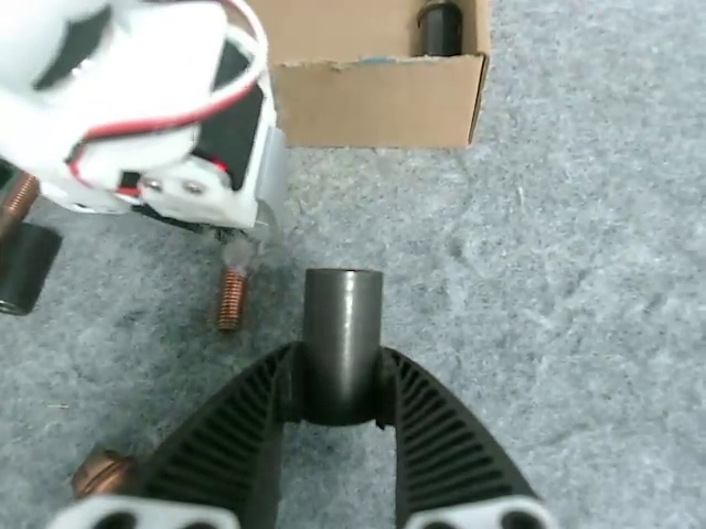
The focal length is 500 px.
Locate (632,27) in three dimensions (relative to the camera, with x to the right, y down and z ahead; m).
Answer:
(0.131, -0.118, 0.246)

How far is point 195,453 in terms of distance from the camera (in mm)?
84

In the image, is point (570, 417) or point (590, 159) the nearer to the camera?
point (570, 417)

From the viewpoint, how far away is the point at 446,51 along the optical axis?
8.81 inches

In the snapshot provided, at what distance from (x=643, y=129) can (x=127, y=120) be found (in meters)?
0.206

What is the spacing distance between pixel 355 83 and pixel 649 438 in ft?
0.526

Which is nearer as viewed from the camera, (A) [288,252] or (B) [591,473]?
(B) [591,473]

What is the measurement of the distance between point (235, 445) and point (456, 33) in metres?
0.206

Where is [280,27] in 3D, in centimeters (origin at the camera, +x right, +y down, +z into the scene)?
(-4.5, -12.4, 26.1)

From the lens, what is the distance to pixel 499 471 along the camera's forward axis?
8.5cm

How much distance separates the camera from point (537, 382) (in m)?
0.173

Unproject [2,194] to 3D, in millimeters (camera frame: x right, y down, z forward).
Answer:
(-165, -32, 226)

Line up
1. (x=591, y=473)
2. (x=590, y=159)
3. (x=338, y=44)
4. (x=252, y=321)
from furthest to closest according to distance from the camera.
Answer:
(x=338, y=44) > (x=590, y=159) > (x=252, y=321) > (x=591, y=473)

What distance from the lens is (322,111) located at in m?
0.204

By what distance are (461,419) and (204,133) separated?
3.54 inches

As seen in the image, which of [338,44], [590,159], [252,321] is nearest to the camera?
[252,321]

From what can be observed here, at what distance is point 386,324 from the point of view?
186 millimetres

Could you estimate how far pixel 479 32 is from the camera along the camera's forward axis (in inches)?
7.09

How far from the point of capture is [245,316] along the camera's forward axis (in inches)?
7.54

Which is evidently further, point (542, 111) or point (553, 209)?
point (542, 111)

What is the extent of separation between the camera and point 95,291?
0.660 feet

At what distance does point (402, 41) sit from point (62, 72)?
180mm

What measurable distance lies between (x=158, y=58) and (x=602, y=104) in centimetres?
19.2
